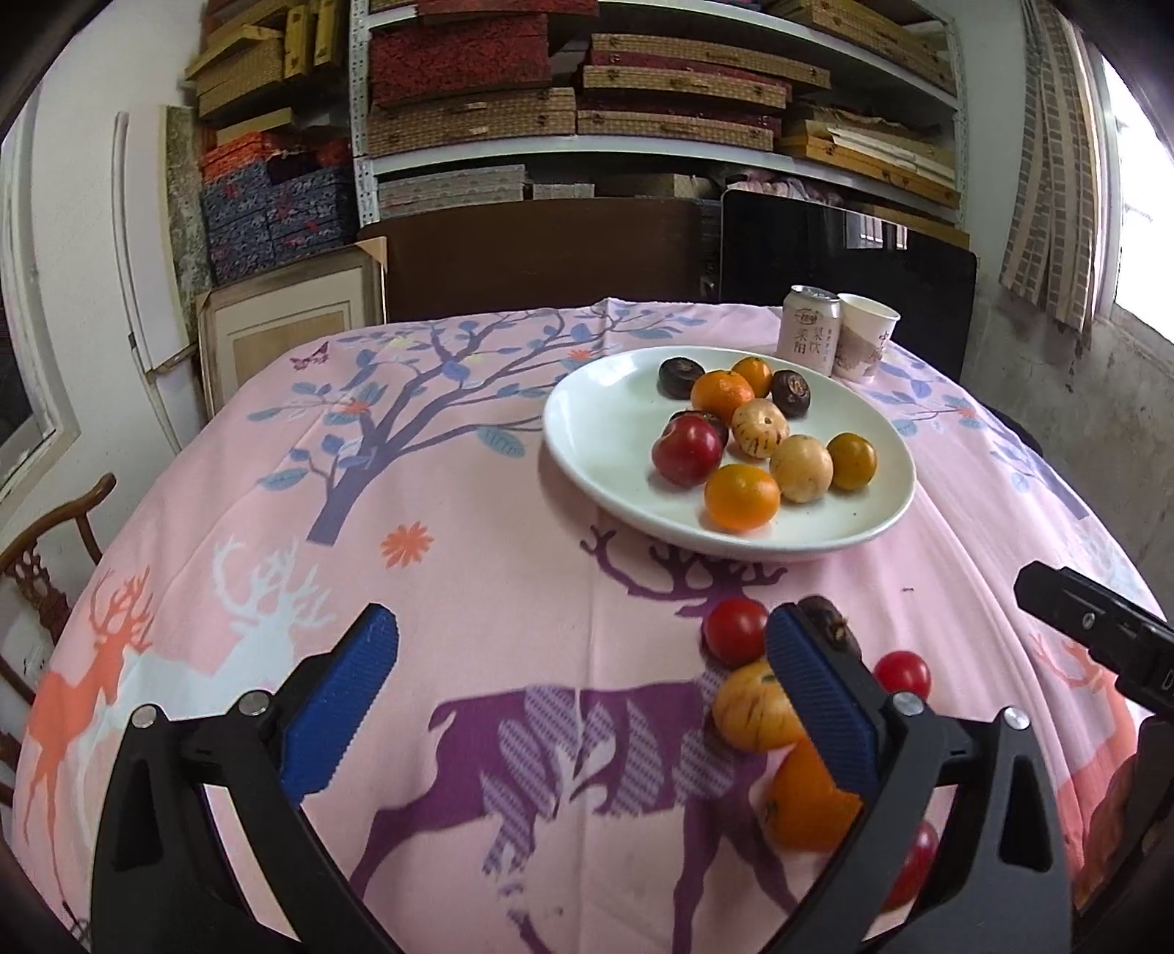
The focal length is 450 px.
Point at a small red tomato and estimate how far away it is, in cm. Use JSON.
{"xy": [687, 452], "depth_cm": 24.9}
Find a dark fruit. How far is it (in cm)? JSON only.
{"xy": [679, 376], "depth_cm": 35.7}
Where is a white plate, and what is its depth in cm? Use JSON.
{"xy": [605, 415], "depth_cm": 33.5}
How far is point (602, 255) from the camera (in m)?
1.057
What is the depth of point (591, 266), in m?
1.072
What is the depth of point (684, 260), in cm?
107.3
